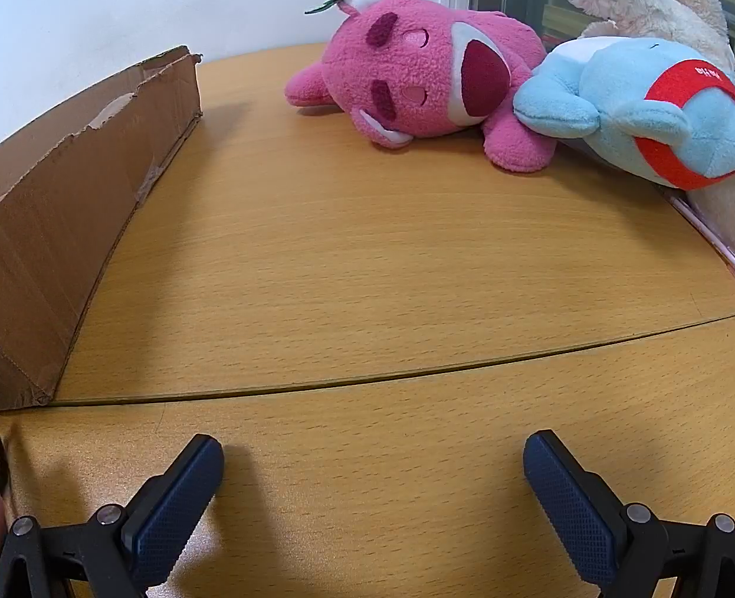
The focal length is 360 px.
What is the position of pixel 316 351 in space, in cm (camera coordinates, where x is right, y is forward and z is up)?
(-1.8, 12.9, -1.9)

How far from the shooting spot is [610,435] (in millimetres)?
105

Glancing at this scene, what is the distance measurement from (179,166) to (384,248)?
17.6 cm

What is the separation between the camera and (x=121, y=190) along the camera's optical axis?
0.555 ft

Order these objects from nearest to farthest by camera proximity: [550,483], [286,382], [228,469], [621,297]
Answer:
[550,483] → [228,469] → [286,382] → [621,297]

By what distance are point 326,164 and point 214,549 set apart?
0.674 ft

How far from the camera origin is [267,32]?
58.9cm

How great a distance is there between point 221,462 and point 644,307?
0.196 metres

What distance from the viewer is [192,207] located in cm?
19.2

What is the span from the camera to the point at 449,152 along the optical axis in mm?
227

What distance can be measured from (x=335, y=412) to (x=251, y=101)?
320mm

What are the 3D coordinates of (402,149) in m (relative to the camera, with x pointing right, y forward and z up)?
(0.023, 0.227, 0.100)

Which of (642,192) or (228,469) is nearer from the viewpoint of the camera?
(228,469)

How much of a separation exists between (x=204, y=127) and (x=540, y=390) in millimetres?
317

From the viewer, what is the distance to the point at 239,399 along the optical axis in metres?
0.117

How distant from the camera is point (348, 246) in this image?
0.165 m

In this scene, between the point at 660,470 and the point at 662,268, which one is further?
the point at 662,268

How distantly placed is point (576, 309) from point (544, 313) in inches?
0.70

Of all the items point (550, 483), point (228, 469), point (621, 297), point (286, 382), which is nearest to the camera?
point (550, 483)

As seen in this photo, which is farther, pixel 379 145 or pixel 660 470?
pixel 379 145

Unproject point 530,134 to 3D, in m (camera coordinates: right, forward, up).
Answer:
(0.102, 0.198, 0.106)

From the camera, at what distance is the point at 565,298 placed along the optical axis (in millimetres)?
146

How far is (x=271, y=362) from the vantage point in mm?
126
